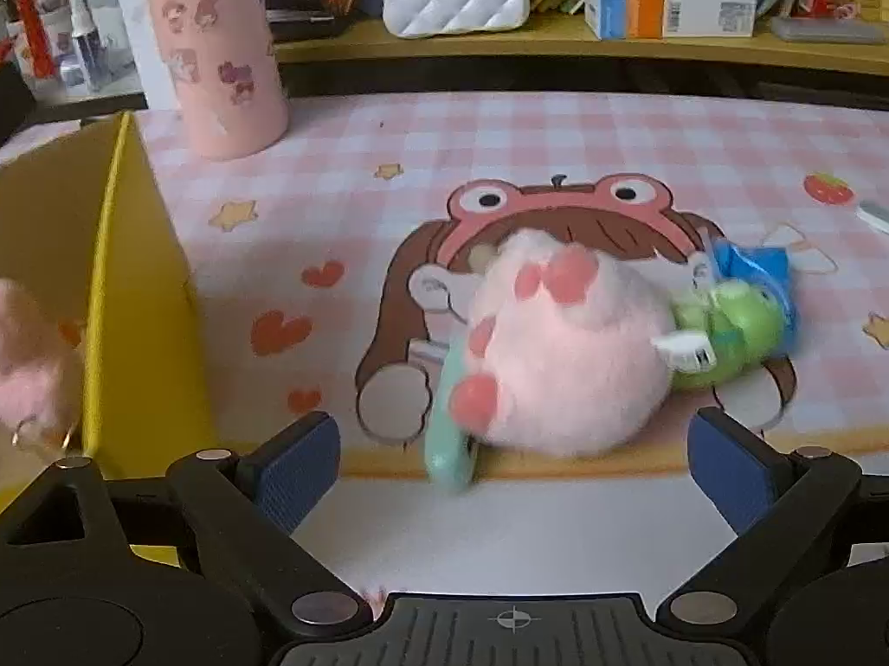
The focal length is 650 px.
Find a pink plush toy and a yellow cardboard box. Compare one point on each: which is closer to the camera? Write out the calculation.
Pink plush toy: at (565, 370), depth ≈ 22.3 cm
Yellow cardboard box: at (74, 222), depth ≈ 27.5 cm
Comparison: 22.3 < 27.5
Closer: pink plush toy
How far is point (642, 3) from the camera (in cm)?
50.2
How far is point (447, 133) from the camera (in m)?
0.474
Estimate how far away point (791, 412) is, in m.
0.271
